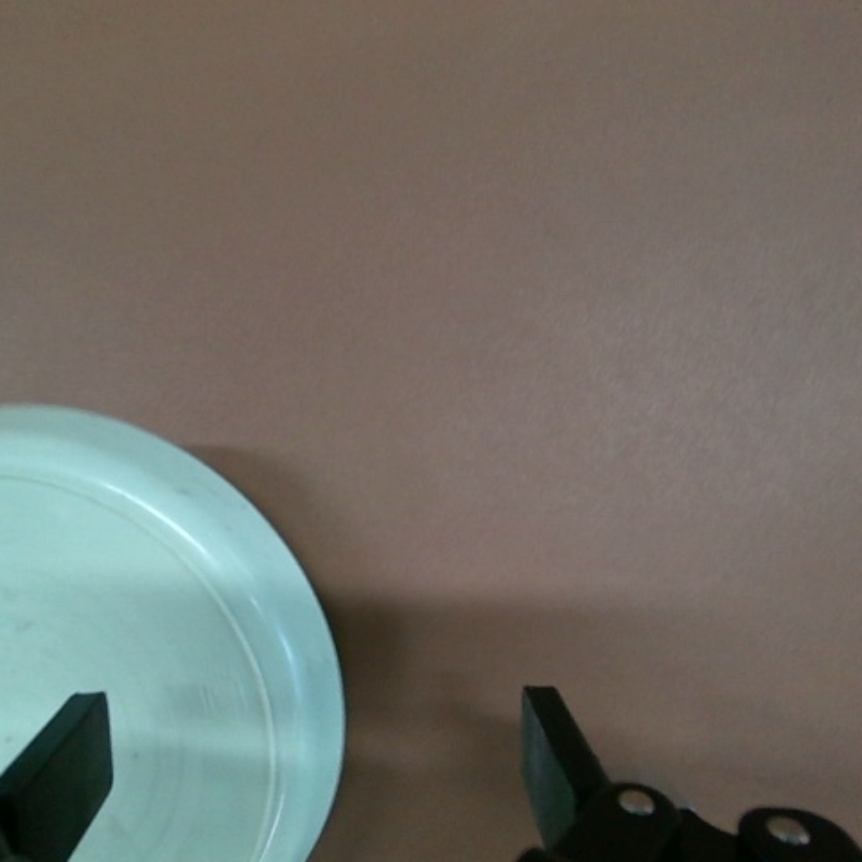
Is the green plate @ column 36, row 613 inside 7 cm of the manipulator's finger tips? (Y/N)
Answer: N
